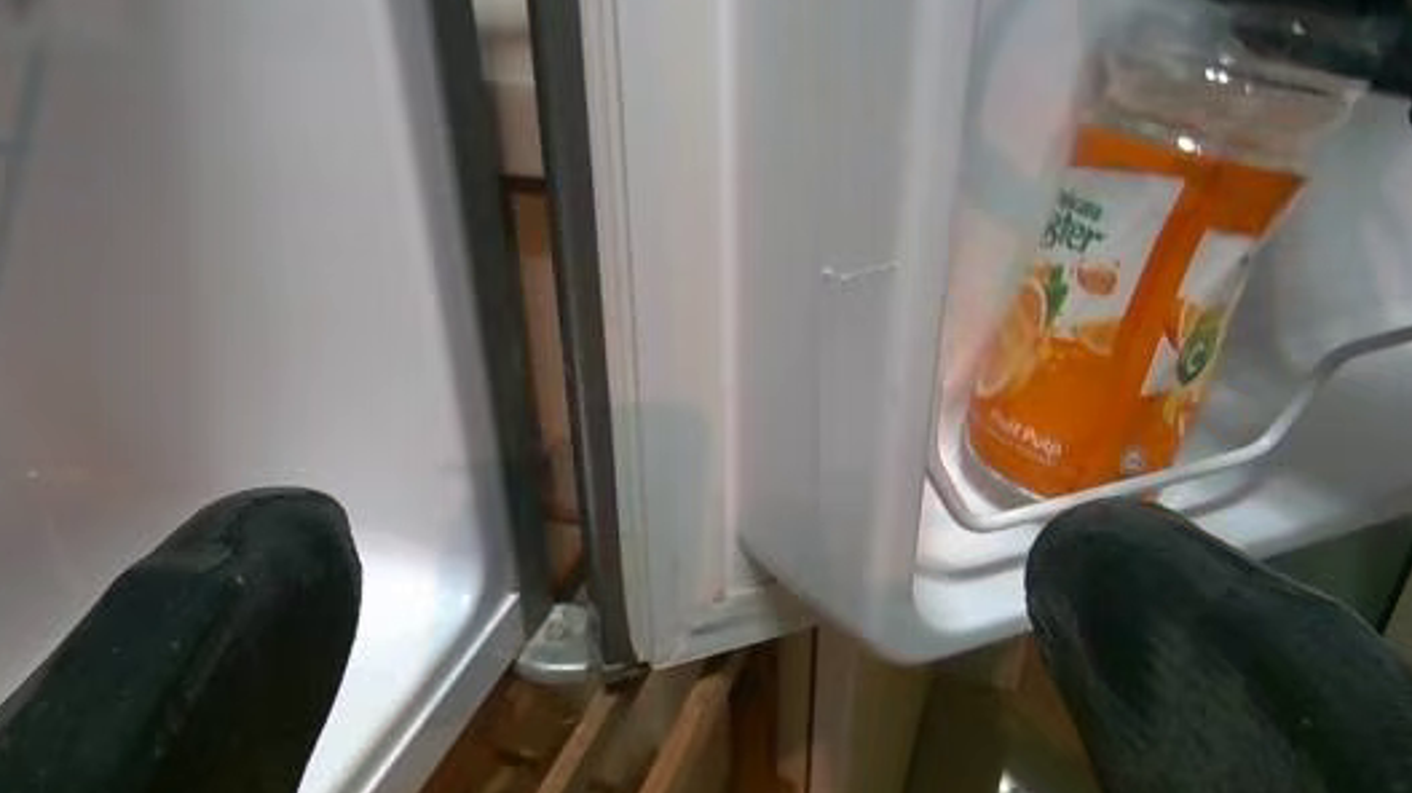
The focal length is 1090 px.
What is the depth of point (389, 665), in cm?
32.2
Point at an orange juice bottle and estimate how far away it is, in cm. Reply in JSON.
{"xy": [1198, 129], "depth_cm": 24.1}
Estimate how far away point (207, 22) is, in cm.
27.1
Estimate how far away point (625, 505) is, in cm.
30.8
